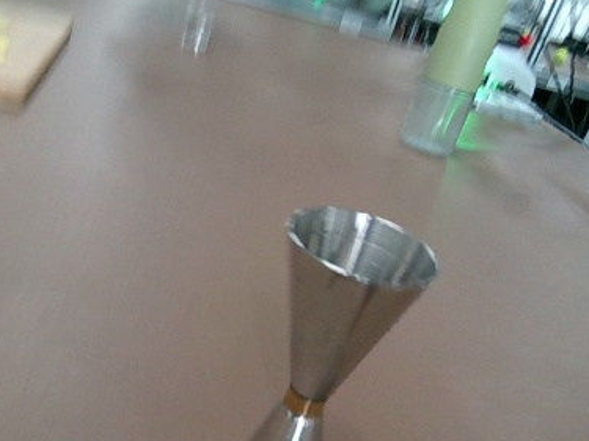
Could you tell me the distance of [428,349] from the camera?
0.366 metres

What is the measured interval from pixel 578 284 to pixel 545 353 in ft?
0.502

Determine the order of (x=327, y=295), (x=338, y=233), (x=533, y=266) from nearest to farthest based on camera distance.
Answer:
(x=327, y=295)
(x=338, y=233)
(x=533, y=266)

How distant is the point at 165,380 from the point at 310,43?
120.7cm

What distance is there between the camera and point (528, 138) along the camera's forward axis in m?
1.066

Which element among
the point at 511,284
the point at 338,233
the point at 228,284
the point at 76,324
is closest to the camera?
the point at 338,233

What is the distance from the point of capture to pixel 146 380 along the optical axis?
269mm

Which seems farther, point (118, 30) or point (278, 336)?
point (118, 30)

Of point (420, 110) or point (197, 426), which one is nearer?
point (197, 426)

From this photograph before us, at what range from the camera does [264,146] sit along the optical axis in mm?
632

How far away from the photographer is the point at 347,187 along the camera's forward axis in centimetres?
58.8

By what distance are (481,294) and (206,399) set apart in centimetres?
26.1

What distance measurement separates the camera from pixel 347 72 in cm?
115.9

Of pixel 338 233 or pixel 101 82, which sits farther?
pixel 101 82

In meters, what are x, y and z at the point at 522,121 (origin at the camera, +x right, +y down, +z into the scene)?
(0.431, -0.185, 1.207)

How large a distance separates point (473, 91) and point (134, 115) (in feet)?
1.347

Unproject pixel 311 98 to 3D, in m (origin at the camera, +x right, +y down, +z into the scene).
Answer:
(0.023, -0.170, 0.885)

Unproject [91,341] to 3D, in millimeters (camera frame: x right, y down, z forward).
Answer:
(-97, 58, 283)

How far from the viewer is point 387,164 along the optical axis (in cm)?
69.5

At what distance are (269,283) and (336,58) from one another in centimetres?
97.4

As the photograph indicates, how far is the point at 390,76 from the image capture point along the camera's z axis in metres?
1.278

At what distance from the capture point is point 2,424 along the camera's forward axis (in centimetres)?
22.3

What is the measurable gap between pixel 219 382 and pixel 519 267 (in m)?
0.333
